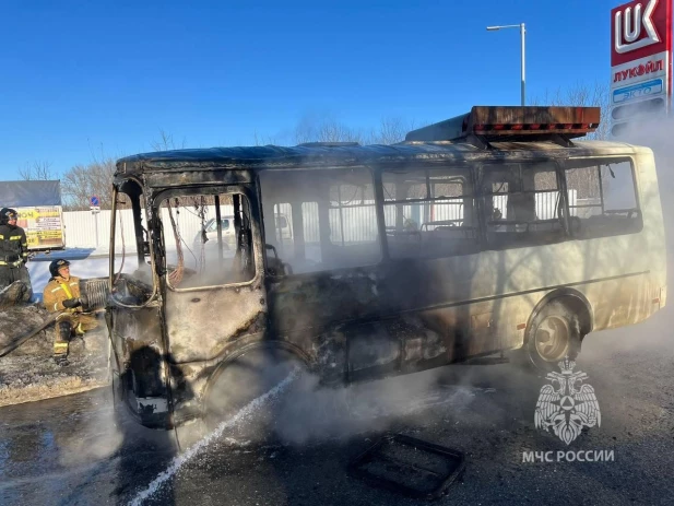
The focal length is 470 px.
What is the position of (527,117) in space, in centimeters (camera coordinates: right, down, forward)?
(225, -160, 561)

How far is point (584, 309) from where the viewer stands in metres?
5.82

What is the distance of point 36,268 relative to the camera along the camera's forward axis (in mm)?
18107

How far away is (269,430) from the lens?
14.4ft

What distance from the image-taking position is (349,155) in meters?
4.65

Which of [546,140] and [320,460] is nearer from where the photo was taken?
[320,460]

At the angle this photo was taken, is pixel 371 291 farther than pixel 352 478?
Yes

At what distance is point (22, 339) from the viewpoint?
6.55 metres

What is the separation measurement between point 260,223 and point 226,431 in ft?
6.25

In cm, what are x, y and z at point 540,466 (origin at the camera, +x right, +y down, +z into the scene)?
(161, 169, 377)

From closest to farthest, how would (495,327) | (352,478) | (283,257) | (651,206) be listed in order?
(352,478) < (283,257) < (495,327) < (651,206)

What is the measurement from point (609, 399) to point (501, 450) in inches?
66.7

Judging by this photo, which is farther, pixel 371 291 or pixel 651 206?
pixel 651 206

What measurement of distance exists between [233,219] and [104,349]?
3.64m

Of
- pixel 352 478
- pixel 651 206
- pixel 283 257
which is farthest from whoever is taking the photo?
pixel 651 206

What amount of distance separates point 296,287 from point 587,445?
9.30 feet

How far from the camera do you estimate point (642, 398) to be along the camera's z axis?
494cm

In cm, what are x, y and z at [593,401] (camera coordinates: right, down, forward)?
(264, 153, 488)

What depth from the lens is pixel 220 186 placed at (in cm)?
402

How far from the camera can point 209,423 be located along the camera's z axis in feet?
13.5

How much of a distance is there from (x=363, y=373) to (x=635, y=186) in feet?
14.7

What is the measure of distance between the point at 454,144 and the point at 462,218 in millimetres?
862

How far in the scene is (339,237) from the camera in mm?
5262
